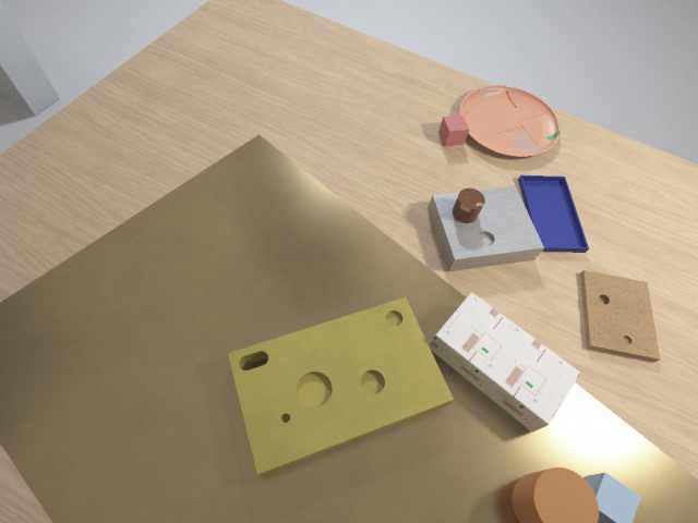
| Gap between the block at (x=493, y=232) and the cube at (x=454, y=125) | 10.7 cm |
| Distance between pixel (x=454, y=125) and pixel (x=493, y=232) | 18.4 cm |
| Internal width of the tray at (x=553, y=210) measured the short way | 6.0 cm |
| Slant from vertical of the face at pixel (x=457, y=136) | 1 degree |
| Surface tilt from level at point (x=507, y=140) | 0 degrees |
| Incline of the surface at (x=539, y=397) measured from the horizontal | 0 degrees |
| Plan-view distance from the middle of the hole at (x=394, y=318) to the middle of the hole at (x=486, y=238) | 16.0 cm |
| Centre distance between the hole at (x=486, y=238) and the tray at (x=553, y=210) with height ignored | 12.4 cm |
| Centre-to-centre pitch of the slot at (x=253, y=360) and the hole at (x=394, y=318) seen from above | 15.5 cm |
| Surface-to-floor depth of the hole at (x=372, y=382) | 0.6 cm |
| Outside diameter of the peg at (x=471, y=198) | 3.3 cm |
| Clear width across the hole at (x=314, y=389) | 3.5 cm |
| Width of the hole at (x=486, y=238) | 2.1 cm |
